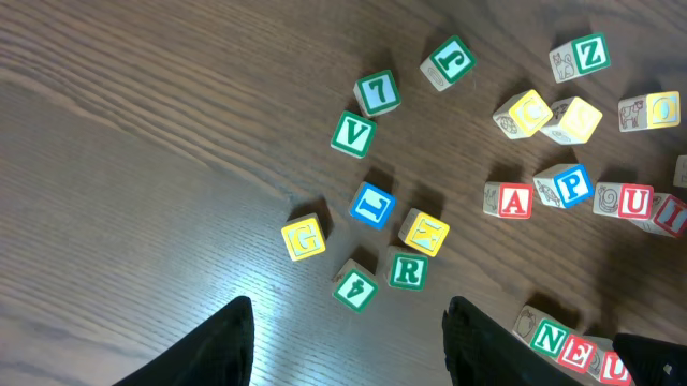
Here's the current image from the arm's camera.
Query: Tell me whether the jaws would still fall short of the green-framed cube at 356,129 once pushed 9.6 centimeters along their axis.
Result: Yep
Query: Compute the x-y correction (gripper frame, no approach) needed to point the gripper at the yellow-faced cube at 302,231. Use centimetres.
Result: Left by 3.6 centimeters / down by 8.3 centimeters
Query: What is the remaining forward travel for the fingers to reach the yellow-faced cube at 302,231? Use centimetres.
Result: 17.5 centimeters
